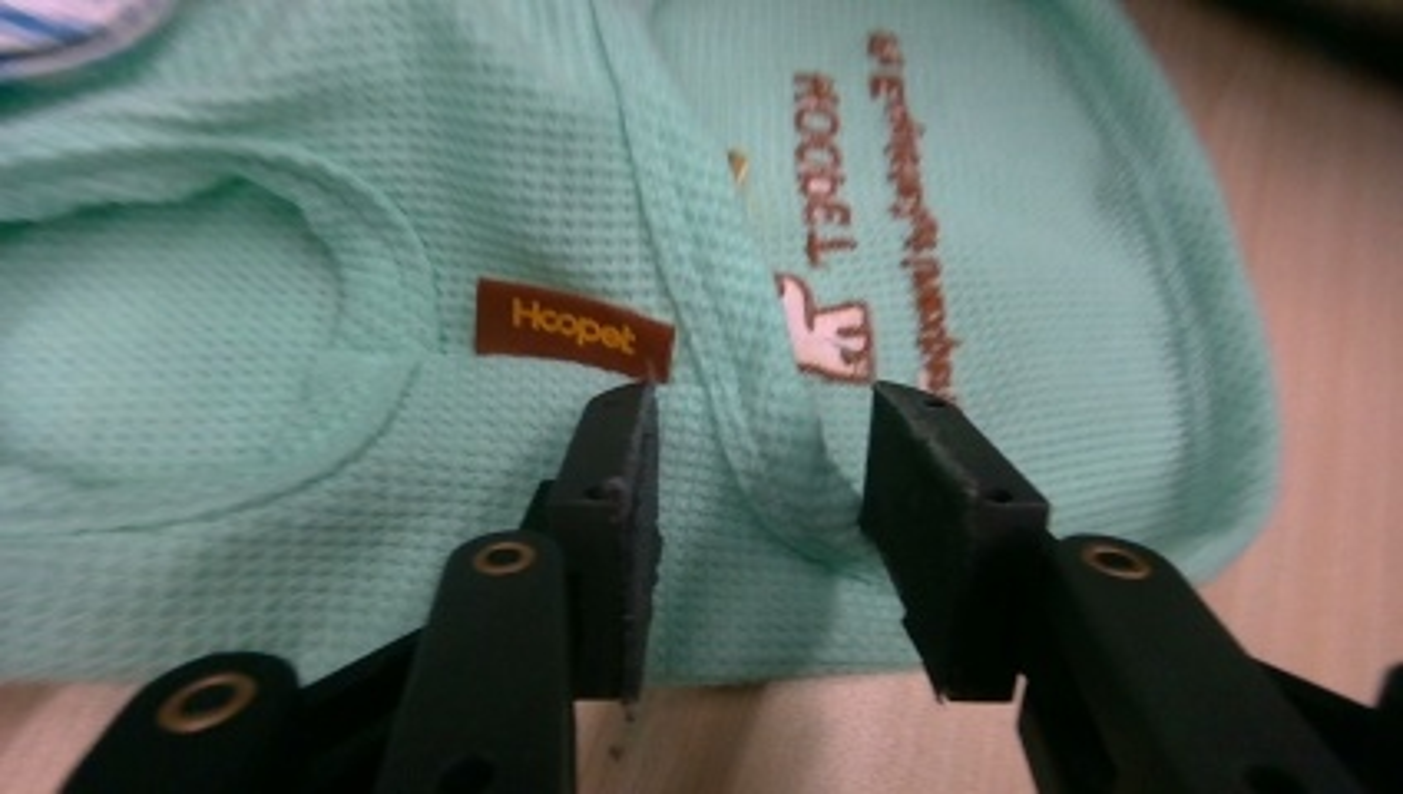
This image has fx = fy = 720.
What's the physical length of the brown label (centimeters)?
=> 2.7
